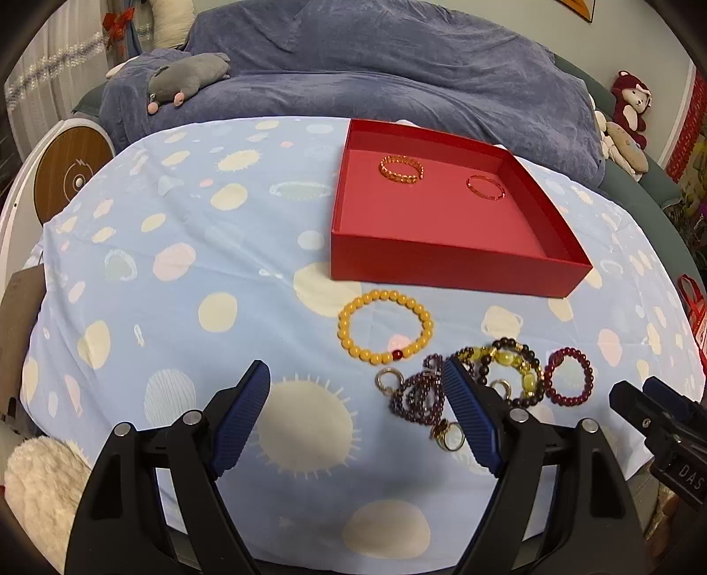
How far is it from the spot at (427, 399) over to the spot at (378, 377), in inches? 1.4 inches
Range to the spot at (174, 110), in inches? 27.3 inches
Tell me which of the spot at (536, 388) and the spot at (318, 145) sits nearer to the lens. the spot at (536, 388)
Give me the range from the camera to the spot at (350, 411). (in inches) 6.1 inches
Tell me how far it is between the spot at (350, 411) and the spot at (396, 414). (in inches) 1.1 inches
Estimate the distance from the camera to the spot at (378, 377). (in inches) 6.6 inches
